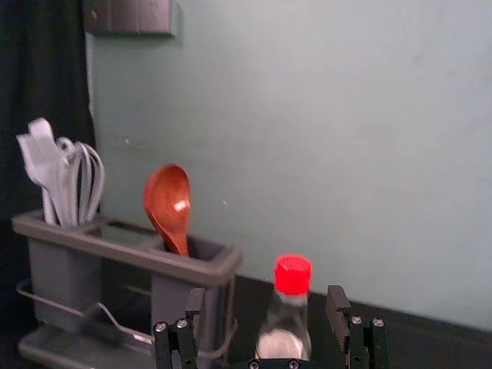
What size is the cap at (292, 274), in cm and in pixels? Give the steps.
Real size ≈ 3.2 cm
Endpoints: (290, 294), (295, 254)
Size in pixels = √((295 − 290)² + (294 − 254)²) = 40 px
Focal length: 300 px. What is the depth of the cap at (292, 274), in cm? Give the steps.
Depth = focal length × real size ÷ size in pixels = 300 × 3.2 ÷ 40 = 24.0 cm
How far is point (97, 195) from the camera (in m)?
0.321
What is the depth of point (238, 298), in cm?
49.2
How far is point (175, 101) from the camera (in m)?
0.843
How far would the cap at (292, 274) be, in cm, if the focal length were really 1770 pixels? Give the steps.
Depth = focal length × real size ÷ size in pixels = 1770 × 3.2 ÷ 40 = 141.6 cm
